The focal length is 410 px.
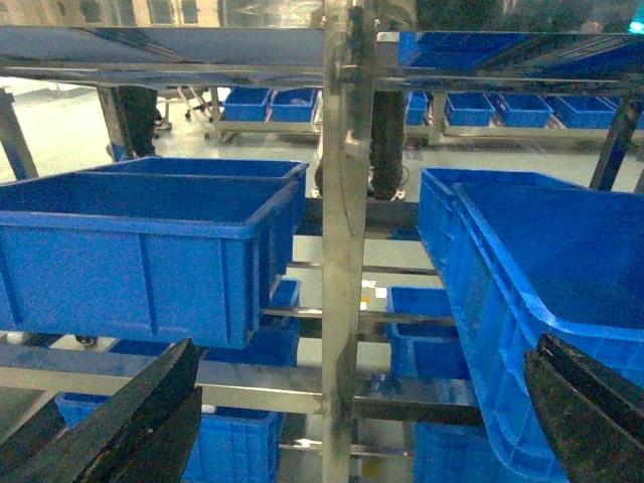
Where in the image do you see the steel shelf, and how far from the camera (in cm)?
(344, 252), 37.8 cm

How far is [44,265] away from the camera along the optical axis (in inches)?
20.13

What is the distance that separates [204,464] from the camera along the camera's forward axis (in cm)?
77.2

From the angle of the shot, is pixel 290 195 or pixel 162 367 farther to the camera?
pixel 290 195

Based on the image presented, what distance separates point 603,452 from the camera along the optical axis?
3.09 inches

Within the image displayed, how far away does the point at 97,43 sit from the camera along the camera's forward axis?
0.43 m

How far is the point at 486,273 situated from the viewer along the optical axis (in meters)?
0.47

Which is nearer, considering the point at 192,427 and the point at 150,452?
the point at 150,452

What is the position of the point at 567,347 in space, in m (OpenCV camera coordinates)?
(0.052, 0.021, 0.090)

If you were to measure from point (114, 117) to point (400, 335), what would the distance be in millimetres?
923

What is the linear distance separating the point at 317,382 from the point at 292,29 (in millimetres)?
380

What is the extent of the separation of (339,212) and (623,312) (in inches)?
21.37

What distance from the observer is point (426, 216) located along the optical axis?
0.90m

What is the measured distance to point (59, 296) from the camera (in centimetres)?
52.7

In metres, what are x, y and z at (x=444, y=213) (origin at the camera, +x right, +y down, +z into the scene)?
(0.201, -0.067, 0.731)

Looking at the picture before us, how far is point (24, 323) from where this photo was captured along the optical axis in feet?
1.80

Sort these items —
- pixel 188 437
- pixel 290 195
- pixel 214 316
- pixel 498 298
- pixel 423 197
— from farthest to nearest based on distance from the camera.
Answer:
pixel 423 197 > pixel 290 195 > pixel 214 316 > pixel 498 298 > pixel 188 437

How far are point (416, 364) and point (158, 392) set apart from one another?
878 millimetres
